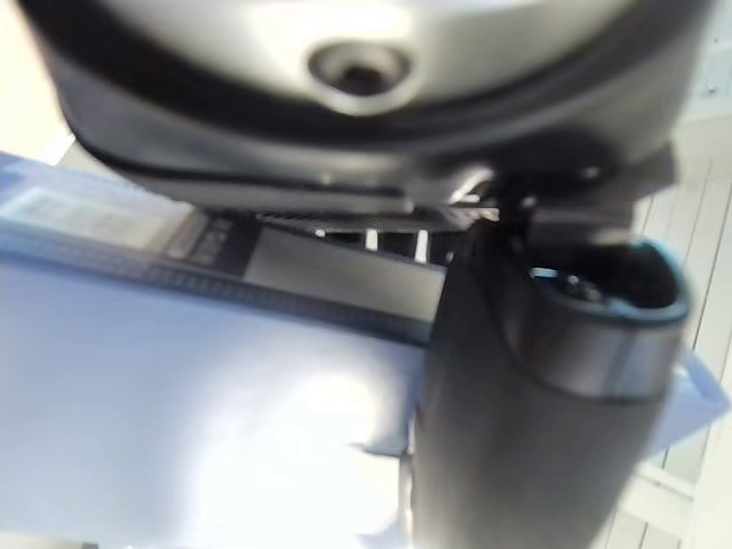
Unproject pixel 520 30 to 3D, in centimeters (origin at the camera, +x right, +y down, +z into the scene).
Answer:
(1.6, -3.1, 3.9)

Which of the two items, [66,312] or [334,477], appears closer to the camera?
[66,312]

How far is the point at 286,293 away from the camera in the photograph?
3.18 inches

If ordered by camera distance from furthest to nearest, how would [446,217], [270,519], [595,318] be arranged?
[270,519], [446,217], [595,318]

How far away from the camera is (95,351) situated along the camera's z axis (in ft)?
0.25

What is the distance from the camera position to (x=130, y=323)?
0.240 feet

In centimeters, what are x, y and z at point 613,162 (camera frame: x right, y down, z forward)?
(3.4, -1.9, 5.0)

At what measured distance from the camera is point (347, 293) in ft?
0.28

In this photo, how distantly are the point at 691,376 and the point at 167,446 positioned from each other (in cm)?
14.8

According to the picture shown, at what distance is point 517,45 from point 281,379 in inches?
3.10

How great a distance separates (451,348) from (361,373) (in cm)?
2.9

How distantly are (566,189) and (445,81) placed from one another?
0.02 m

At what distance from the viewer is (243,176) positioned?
0.172ft

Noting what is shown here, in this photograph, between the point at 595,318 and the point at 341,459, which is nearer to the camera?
the point at 595,318

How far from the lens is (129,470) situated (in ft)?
0.33

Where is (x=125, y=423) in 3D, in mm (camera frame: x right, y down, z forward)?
(-69, 34, 92)

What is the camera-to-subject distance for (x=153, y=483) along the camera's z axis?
0.344 ft

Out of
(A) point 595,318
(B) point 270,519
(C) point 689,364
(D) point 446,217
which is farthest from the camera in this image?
(B) point 270,519

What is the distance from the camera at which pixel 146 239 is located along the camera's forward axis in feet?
0.27

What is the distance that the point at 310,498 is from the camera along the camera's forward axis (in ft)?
0.37

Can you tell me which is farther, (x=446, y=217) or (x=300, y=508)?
(x=300, y=508)

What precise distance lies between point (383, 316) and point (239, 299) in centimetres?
3.4

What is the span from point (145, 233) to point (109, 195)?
2.2cm
